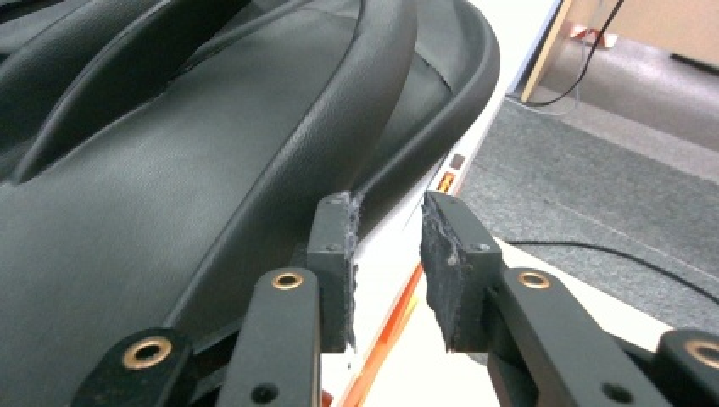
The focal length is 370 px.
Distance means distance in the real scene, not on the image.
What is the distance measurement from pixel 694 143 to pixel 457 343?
67.58 inches

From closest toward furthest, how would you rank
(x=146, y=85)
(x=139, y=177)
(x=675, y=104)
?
(x=139, y=177) → (x=146, y=85) → (x=675, y=104)

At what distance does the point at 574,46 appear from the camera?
162.3 cm

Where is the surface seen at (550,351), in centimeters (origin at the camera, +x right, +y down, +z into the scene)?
(2.8, 2.2, 5.4)

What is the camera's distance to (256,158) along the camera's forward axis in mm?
171

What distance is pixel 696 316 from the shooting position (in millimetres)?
949

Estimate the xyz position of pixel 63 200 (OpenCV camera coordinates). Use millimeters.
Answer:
(-130, -2, 161)

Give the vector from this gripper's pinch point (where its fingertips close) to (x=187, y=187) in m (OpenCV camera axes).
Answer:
(-0.085, -0.016, 0.051)

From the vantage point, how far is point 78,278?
141mm

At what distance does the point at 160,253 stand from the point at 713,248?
56.66 inches

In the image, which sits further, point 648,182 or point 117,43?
point 648,182

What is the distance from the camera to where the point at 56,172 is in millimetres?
171

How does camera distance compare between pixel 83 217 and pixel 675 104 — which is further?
pixel 675 104

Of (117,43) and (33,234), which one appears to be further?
(117,43)

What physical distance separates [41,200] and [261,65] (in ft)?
0.407

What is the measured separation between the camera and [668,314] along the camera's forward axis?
0.951 metres

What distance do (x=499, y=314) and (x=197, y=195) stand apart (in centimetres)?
13.4

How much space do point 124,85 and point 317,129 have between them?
141 mm

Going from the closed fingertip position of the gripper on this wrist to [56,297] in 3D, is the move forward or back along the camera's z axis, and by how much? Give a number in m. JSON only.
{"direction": "forward", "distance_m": 0.023}

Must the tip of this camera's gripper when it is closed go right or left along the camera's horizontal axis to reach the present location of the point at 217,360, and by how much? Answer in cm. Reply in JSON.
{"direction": "left", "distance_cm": 3.4}

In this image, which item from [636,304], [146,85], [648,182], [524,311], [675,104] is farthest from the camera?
[675,104]

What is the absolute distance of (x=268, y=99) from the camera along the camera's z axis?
7.60 inches

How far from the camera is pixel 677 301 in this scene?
0.970 metres

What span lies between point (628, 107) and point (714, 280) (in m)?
0.716

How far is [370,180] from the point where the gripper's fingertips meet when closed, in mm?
32

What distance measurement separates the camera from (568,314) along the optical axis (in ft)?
0.200

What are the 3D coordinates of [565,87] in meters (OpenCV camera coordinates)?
(0.838, -0.473, 1.475)
